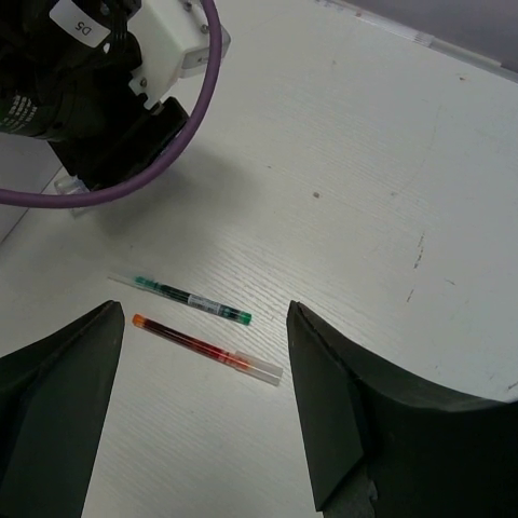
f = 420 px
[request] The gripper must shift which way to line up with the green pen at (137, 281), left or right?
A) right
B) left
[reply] B)
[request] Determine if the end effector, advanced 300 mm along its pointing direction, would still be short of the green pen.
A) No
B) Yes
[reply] A)
